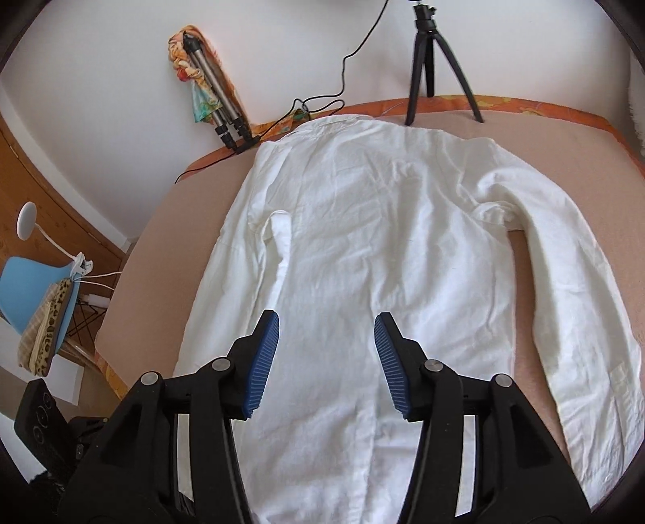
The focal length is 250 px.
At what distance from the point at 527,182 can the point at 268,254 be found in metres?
0.28

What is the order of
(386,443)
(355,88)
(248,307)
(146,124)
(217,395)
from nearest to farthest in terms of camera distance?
(217,395)
(386,443)
(248,307)
(355,88)
(146,124)

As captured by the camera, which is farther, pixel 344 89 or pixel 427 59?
pixel 344 89

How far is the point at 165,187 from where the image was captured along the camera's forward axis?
0.81m

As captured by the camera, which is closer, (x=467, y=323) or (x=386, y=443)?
(x=386, y=443)

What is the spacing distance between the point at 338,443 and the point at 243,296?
6.79 inches

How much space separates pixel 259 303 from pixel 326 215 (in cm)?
12.0

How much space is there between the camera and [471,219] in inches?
7.57

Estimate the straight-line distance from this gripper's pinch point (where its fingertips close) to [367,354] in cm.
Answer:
6.7

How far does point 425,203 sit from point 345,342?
147 millimetres

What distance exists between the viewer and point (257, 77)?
16.68 inches

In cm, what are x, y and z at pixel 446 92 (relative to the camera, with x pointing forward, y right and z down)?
(37.0, 24.2, -32.1)

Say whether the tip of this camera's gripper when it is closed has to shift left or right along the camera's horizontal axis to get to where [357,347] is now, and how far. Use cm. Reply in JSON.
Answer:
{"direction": "right", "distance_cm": 2.4}

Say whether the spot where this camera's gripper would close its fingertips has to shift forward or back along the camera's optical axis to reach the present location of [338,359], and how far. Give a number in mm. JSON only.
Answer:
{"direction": "forward", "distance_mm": 51}

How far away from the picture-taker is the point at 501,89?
0.32 metres

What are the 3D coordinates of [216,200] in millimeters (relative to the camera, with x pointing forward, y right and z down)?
(422, -201, -99)

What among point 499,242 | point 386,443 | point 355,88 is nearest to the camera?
point 386,443

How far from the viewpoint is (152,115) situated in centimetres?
51.6

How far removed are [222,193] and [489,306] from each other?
44.6 cm

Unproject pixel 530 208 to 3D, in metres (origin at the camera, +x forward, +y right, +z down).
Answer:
(0.157, 0.179, -0.040)

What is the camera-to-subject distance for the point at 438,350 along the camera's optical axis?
0.514 ft

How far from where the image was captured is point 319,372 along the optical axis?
0.587 ft

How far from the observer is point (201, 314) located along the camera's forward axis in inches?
10.13

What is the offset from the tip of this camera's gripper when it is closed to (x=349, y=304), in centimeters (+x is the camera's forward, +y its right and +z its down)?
(7.4, 1.9, 0.6)

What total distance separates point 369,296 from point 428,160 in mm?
183

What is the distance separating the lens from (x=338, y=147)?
13.30 inches

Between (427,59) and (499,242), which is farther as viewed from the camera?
(427,59)
